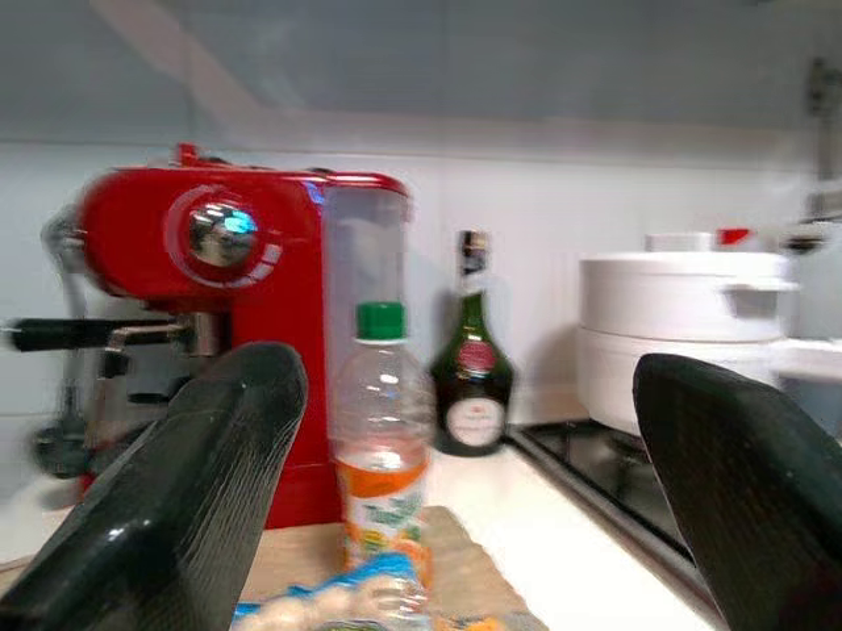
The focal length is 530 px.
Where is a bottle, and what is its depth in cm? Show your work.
Location: (471, 373)
Edges: (472, 232), (472, 455)
Size in pixels = 455 - 232 = 223 px
Actual size ≈ 23.3 cm
Depth = focal length * actual size / size in pixels = 530 * 23.3 / 223 = 55.4 cm
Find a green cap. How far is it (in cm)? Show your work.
Location: (378, 321)
Edges: (357, 321), (404, 321)
Size in pixels = 404 - 357 = 47 px
Actual size ≈ 2.6 cm
Depth = focal length * actual size / size in pixels = 530 * 2.6 / 47 = 29.3 cm
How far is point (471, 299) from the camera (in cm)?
57.1
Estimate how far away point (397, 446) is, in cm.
28.9
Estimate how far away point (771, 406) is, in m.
0.069
